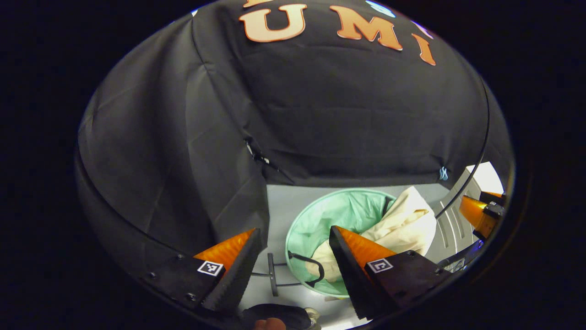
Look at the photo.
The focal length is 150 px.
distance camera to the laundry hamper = 48.7 cm
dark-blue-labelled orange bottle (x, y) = can't see any dark-blue-labelled orange bottle
